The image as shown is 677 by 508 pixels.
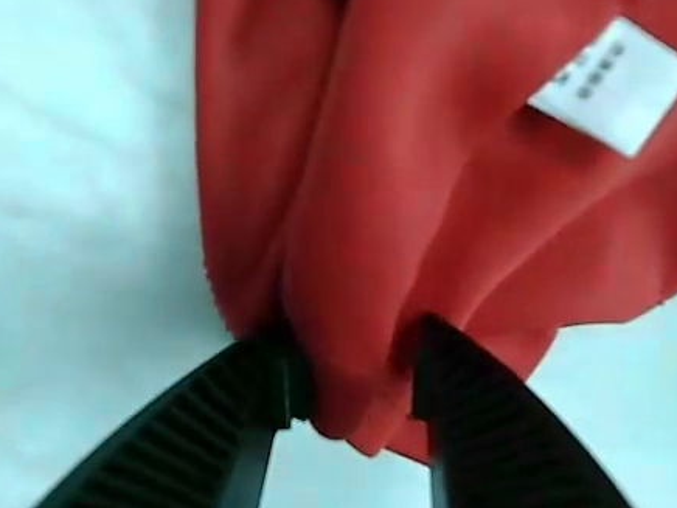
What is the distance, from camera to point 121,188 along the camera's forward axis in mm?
119

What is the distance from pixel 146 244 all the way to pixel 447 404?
0.196 ft

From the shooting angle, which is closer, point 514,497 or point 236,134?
point 514,497

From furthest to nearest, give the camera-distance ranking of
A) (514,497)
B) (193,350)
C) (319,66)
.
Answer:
(193,350) → (319,66) → (514,497)

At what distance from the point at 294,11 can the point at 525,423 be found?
0.069 meters

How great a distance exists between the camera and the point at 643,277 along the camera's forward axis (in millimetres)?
137

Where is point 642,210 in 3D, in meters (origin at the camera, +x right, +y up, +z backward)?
(0.057, 0.008, -0.133)

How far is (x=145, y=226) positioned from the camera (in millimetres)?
124

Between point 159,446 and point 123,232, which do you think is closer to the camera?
point 159,446

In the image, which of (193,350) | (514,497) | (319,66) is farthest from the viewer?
(193,350)

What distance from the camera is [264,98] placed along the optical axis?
113mm

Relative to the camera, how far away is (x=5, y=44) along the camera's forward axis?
0.103 metres

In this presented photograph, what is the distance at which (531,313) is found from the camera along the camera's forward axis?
14.1 centimetres

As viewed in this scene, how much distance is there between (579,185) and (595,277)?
0.069 ft

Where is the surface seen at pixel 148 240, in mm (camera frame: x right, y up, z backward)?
(-34, 3, -126)

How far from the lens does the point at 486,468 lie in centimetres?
9.2

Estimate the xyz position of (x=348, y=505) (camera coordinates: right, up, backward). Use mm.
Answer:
(2, -63, -179)

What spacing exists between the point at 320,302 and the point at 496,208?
0.036 meters

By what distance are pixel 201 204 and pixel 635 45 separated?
0.246 feet

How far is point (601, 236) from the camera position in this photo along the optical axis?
0.134 metres

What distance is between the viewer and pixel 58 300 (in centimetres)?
13.2

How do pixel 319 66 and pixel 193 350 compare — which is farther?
pixel 193 350
